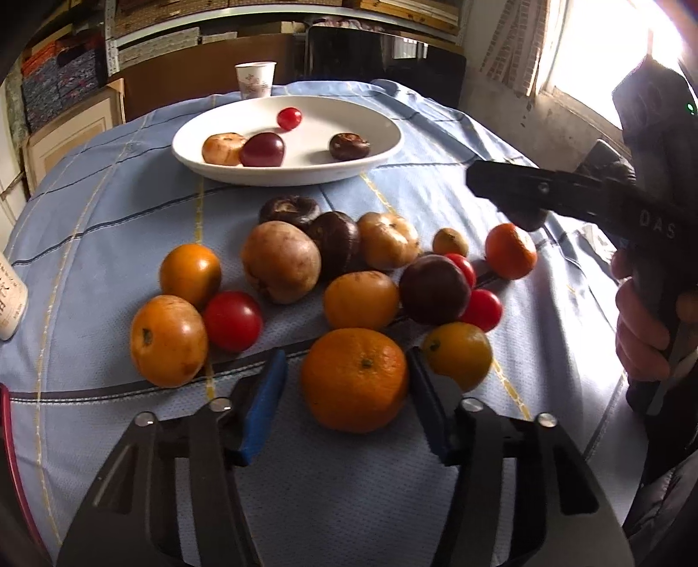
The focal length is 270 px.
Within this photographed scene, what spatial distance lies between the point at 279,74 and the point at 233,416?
1.36 m

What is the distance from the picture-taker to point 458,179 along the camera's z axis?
0.912 ft

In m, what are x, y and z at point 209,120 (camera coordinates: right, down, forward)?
(-0.171, -0.210, 0.258)

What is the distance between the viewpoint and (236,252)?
0.17m

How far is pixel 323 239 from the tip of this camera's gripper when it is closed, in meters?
0.06

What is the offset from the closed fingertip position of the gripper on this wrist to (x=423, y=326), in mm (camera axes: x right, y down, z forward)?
(46, -12, 21)

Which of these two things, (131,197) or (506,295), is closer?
(506,295)

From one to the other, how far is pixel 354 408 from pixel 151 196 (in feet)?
0.85

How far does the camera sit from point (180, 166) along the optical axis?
0.23 m

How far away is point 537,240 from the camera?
219mm

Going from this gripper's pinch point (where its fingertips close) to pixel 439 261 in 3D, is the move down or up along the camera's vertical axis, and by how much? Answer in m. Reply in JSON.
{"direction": "up", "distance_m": 0.048}

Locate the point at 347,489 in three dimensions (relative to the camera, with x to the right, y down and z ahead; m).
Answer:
(0.001, 0.089, 0.094)

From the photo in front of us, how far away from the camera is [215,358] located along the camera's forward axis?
127 mm

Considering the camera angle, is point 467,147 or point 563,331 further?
point 467,147

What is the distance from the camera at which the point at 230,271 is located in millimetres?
161

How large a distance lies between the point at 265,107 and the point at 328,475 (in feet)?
1.37

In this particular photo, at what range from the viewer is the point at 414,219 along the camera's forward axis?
0.710ft

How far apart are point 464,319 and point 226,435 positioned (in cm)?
13.3

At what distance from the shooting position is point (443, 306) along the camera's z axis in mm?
125

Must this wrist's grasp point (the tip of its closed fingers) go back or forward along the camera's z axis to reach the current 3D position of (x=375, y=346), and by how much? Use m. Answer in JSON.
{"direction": "back", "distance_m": 0.028}

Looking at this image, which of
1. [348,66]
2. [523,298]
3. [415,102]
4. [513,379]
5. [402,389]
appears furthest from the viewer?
[348,66]

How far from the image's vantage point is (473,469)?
0.156 feet

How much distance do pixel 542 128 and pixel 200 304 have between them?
161.9 cm

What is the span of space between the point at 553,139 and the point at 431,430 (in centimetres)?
156.7

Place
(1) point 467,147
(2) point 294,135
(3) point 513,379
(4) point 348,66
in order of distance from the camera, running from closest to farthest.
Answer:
(3) point 513,379 < (2) point 294,135 < (1) point 467,147 < (4) point 348,66

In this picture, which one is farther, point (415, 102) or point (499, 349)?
point (415, 102)

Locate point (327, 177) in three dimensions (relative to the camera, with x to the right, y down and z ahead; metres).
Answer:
(-0.014, -0.087, 0.199)
